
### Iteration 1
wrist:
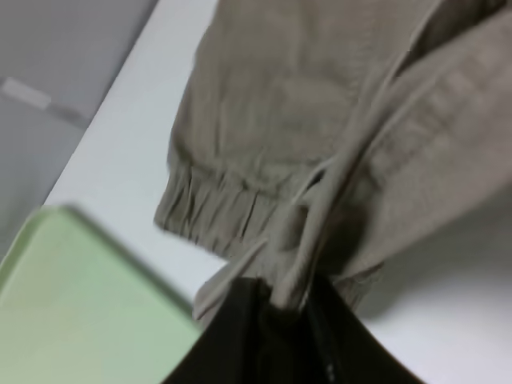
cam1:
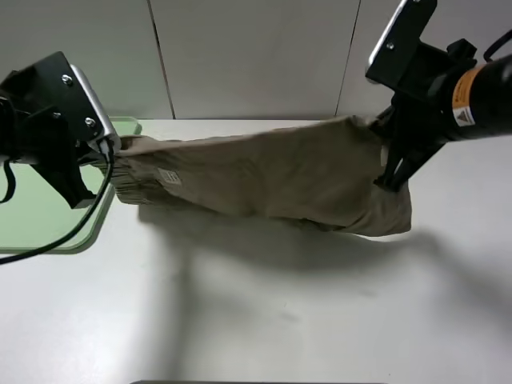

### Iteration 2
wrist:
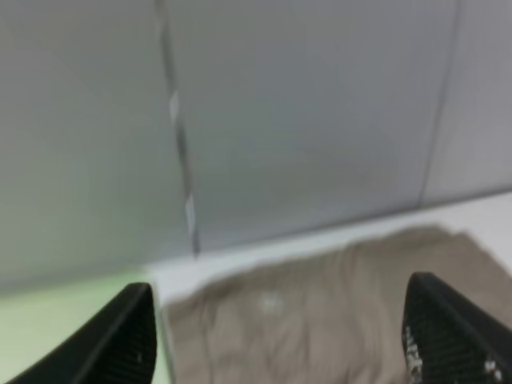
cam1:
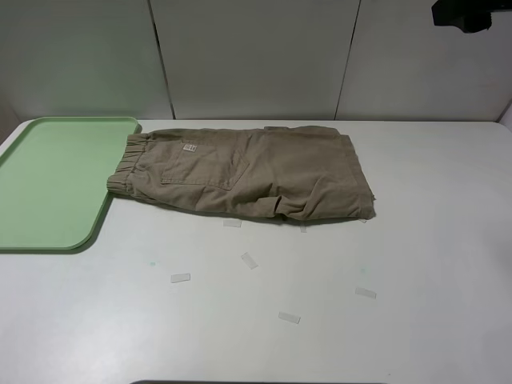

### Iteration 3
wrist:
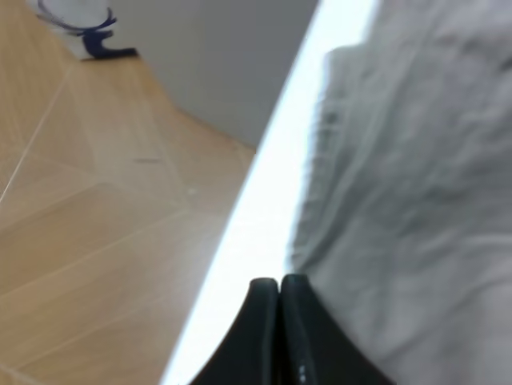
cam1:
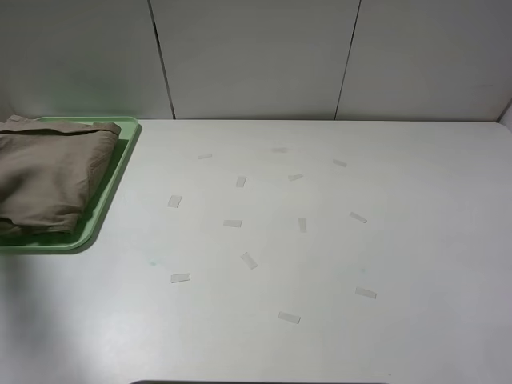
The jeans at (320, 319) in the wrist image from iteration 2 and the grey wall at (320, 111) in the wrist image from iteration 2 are 259 mm apart.
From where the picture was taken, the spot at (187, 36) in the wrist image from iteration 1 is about 426 mm away.
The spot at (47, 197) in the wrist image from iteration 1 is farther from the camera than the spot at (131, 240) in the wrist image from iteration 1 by 69 mm.
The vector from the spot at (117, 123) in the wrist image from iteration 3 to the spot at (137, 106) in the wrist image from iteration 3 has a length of 34 mm.
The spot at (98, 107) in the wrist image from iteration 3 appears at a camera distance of 678 mm.
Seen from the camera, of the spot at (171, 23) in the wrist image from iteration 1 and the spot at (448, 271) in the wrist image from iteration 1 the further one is the spot at (171, 23) in the wrist image from iteration 1.
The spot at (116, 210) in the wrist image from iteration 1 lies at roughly 415 mm from the camera.
